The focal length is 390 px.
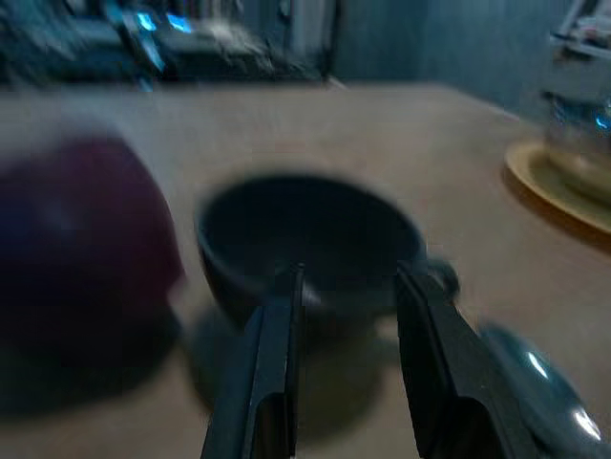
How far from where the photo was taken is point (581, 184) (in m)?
0.40

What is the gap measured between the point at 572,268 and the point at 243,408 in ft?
1.03

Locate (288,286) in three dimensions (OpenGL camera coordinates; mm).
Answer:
(-4, -14, -89)

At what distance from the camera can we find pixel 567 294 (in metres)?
0.27

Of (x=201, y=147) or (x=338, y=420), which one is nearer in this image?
(x=338, y=420)

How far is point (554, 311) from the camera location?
24.8 centimetres

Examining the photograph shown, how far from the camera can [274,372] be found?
0.222ft

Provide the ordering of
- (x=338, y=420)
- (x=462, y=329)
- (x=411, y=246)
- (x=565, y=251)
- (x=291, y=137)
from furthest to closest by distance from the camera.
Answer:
(x=291, y=137) → (x=565, y=251) → (x=411, y=246) → (x=338, y=420) → (x=462, y=329)

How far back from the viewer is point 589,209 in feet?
1.23

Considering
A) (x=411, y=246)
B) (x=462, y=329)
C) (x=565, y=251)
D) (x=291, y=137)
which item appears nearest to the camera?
(x=462, y=329)

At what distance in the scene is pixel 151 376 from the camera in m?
0.17

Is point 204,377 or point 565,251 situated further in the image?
point 565,251

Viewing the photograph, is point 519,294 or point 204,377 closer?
point 204,377

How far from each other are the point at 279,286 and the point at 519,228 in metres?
0.31

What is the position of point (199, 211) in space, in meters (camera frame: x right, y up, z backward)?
(-0.049, 0.006, -0.177)

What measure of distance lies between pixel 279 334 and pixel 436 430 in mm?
33

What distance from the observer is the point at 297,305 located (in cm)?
8.4

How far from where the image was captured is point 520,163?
41.8 cm

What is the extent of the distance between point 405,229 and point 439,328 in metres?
0.15

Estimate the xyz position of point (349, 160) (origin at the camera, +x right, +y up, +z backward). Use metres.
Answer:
(0.047, 0.070, -0.409)

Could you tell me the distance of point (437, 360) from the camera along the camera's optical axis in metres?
0.07

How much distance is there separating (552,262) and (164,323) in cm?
28.3

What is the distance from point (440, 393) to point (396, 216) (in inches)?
6.01
